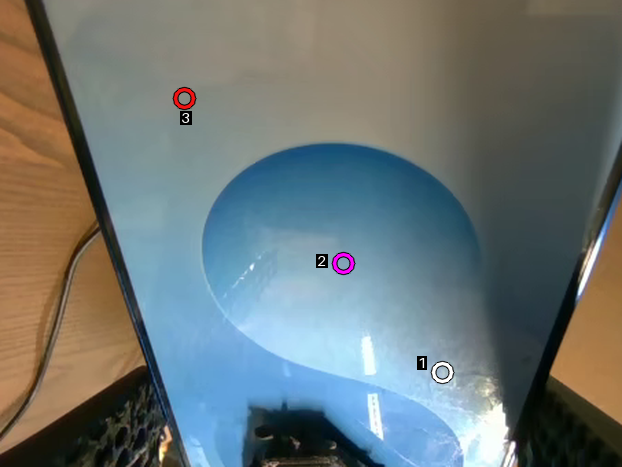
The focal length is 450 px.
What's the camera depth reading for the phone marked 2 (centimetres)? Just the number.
7.9
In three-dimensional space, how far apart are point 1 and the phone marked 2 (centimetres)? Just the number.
3.0
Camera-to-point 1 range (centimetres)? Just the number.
8.5
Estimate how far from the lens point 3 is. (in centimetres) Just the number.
7.0
